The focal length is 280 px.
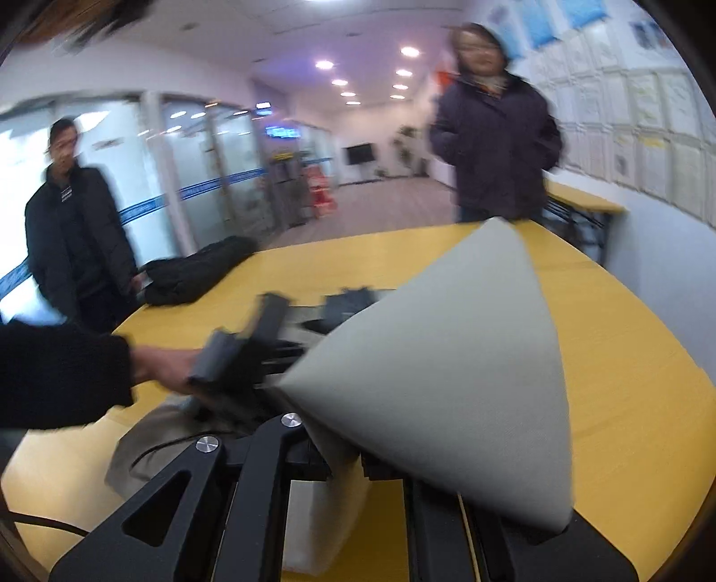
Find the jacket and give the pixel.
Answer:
(452, 367)

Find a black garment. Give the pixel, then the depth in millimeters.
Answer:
(197, 269), 747 millimeters

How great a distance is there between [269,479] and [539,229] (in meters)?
0.912

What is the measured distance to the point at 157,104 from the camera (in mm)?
1694

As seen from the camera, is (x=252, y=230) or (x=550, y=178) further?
(x=252, y=230)

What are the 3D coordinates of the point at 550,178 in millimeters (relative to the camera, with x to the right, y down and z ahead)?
(1651, -926, 1600)

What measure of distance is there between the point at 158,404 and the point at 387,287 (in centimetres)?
46.8

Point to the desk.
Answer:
(627, 403)

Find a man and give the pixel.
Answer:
(72, 233)

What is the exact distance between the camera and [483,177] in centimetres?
81.9

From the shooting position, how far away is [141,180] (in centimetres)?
178.0

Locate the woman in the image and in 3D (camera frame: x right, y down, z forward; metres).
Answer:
(492, 134), at (0.515, -0.550, 0.735)

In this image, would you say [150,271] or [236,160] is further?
[236,160]

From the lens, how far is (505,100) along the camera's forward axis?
2.203 ft

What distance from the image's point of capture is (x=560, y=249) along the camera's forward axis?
0.539 metres

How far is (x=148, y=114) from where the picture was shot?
167.1 cm

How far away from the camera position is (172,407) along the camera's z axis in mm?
284

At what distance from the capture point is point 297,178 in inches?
180.35

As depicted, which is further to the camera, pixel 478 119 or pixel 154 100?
pixel 154 100

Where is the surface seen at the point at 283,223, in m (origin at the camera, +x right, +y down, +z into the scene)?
(-1.018, -1.192, 4.447)

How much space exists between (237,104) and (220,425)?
4.261 meters

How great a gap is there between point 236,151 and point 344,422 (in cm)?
410.3
